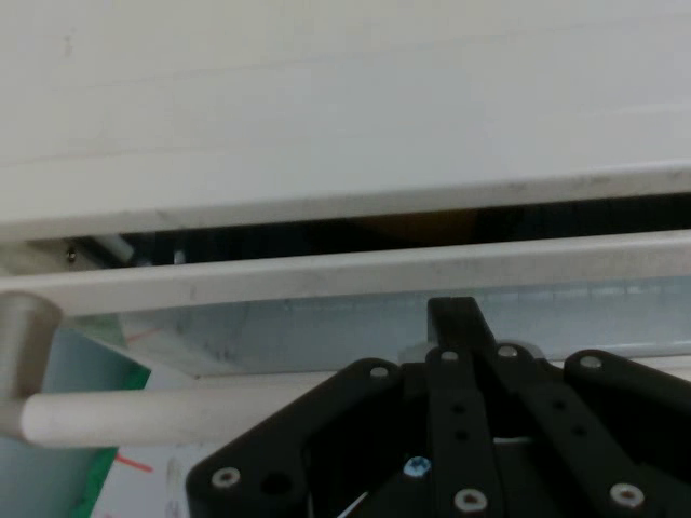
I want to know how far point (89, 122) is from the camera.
The depth is 23.5 centimeters.

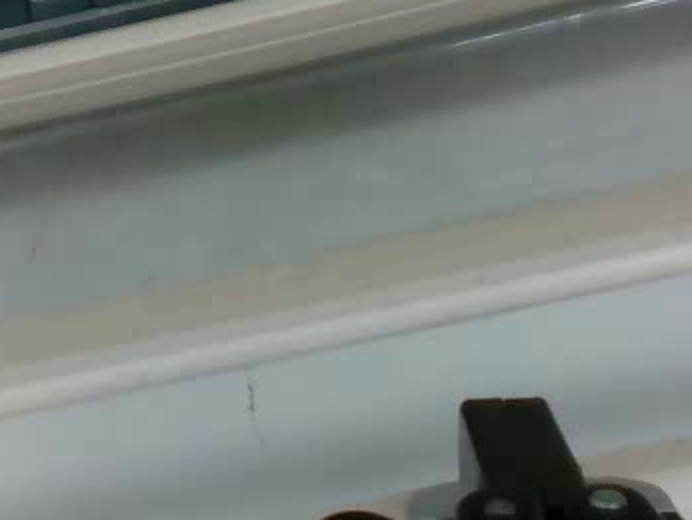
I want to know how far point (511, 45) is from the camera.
The depth is 47.5 centimeters.

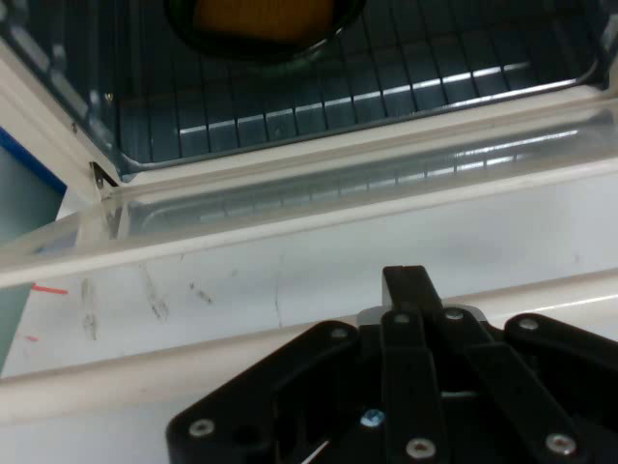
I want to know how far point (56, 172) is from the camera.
The depth is 42.6 centimeters.

